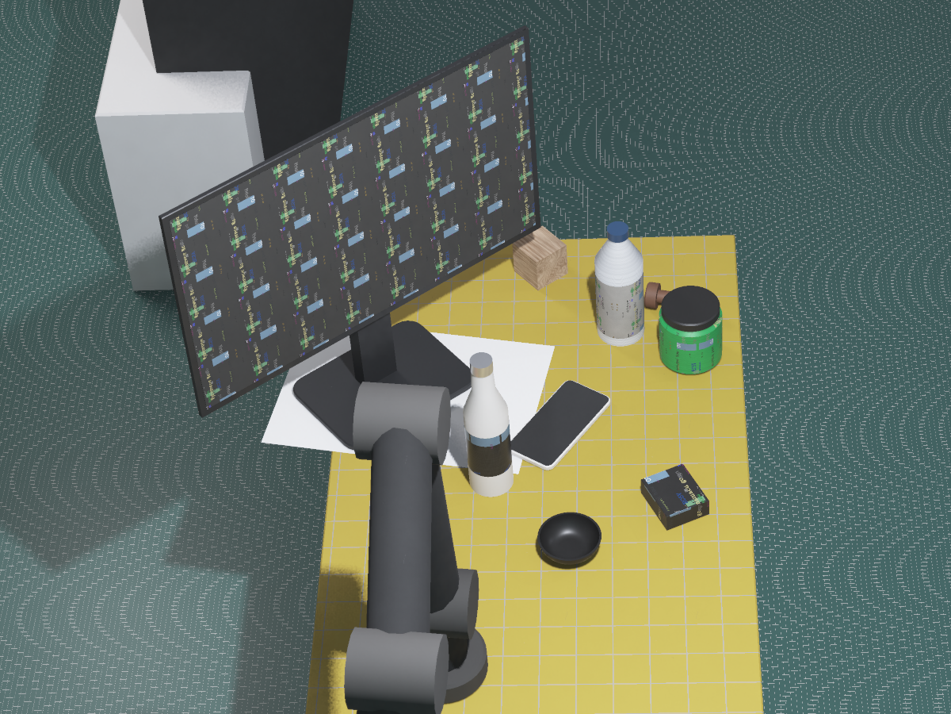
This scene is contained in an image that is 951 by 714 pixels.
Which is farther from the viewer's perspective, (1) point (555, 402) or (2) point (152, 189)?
(2) point (152, 189)

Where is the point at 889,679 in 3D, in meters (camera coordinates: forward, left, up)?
(3.924, -0.650, -0.505)

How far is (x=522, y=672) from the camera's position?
3168 mm

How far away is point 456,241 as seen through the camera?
11.350ft

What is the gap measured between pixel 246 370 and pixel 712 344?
654 millimetres

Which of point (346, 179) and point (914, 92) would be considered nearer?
point (346, 179)

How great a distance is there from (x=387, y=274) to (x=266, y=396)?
3.586 ft

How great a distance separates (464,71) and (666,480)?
605mm

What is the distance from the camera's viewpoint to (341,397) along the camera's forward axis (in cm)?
352.0

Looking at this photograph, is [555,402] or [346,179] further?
[555,402]

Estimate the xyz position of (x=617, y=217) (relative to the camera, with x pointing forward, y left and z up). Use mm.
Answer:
(4732, -269, 263)

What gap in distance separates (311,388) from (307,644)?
664 mm

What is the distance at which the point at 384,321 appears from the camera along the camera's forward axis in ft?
11.40

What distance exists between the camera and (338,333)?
341.1cm

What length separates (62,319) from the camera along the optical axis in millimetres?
4632

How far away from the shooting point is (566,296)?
365.2 centimetres

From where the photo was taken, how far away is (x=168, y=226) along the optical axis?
10.168 feet
